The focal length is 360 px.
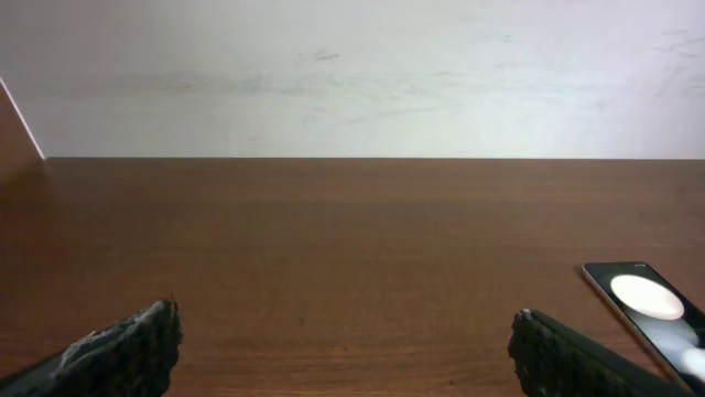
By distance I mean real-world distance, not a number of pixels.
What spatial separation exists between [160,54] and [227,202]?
260mm

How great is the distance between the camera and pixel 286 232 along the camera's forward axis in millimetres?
444

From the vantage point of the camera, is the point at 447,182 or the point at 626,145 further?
the point at 626,145

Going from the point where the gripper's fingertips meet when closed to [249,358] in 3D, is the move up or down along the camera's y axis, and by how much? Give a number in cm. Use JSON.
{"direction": "down", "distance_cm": 9.6}

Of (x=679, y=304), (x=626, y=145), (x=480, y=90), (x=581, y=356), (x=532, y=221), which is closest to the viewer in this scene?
(x=581, y=356)

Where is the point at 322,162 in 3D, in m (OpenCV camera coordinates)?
(-0.055, -0.063, 0.622)

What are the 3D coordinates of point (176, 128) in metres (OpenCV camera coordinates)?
(-0.302, -0.120, 0.608)

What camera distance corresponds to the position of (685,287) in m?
0.358

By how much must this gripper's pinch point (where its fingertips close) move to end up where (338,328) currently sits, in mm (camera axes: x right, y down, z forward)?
(-12, 80, 221)

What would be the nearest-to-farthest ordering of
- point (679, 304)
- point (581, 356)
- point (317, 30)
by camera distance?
1. point (581, 356)
2. point (679, 304)
3. point (317, 30)

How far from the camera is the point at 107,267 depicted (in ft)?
1.260

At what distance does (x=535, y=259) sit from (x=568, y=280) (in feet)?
0.129

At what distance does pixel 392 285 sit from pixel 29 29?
64.6cm

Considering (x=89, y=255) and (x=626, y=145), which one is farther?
(x=626, y=145)

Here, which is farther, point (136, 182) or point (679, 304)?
point (136, 182)

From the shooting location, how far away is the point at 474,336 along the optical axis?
308mm

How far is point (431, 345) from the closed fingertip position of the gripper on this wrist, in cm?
23.3

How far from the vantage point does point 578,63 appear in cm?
54.8

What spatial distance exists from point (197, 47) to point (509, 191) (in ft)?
1.698

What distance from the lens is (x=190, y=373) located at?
0.278 meters

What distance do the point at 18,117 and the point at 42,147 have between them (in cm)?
5.8

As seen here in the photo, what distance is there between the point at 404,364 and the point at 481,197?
0.302 meters

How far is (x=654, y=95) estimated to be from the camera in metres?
0.572

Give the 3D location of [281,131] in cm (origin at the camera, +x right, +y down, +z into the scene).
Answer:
(-12.3, -11.4, 61.1)

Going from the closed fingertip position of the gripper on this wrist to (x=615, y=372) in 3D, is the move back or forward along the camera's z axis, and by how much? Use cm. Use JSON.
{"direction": "back", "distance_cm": 3.1}

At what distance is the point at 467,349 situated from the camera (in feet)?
0.974

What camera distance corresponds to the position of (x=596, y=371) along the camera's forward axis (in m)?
0.068
